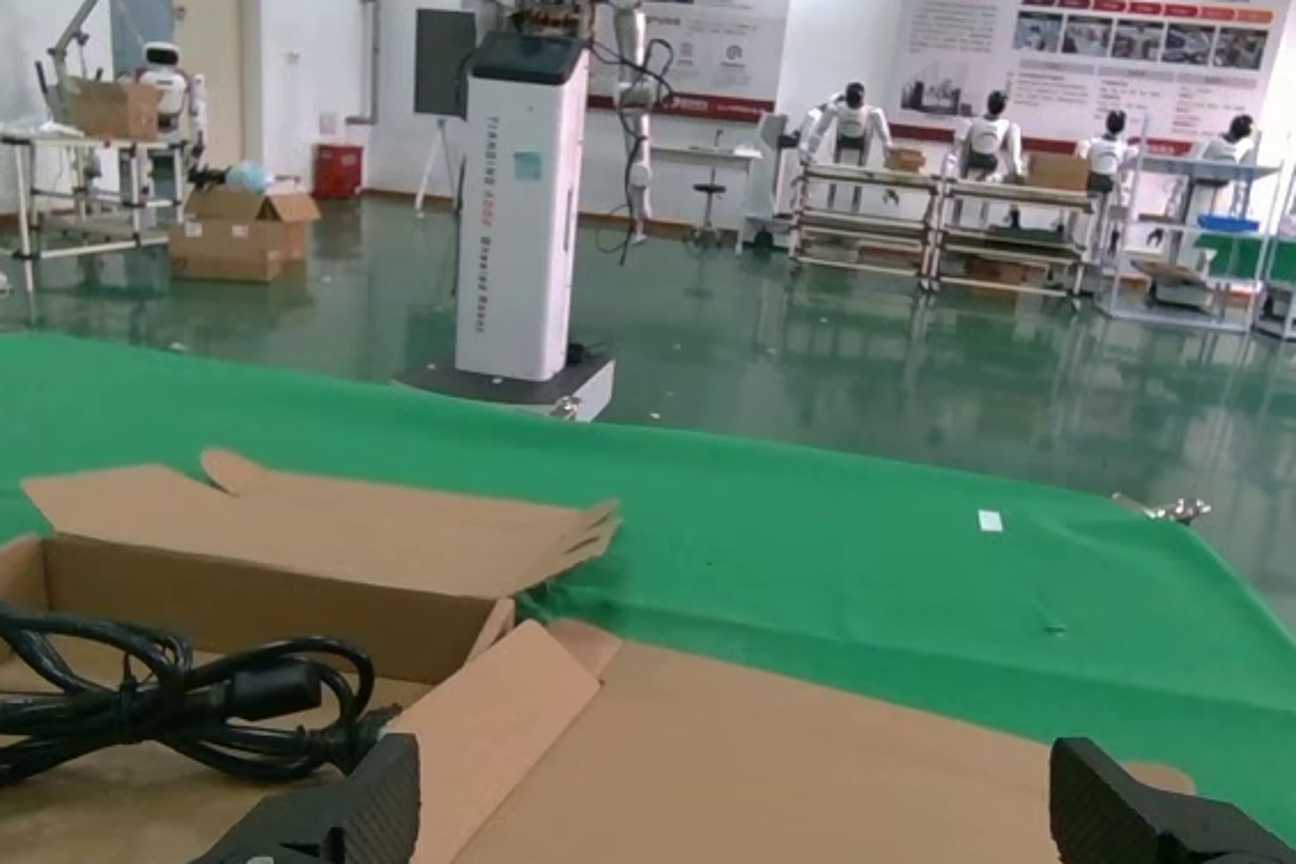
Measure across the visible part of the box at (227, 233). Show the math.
Actual span ~ 68.1 cm
Opposite edges: (174, 229), (306, 239)
Span in the image = sqrt((306 - 174)**2 + (239 - 229)**2) = 132 px
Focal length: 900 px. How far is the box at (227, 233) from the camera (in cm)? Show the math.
Distance from the camera = focal length * actual span / span in the image = 900 * 68.1 / 132 = 464.3 cm
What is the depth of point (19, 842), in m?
0.332
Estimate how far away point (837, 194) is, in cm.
617.9
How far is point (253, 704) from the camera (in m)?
0.366
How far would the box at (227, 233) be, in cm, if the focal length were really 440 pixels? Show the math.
Distance from the camera = focal length * actual span / span in the image = 440 * 68.1 / 132 = 227.0 cm
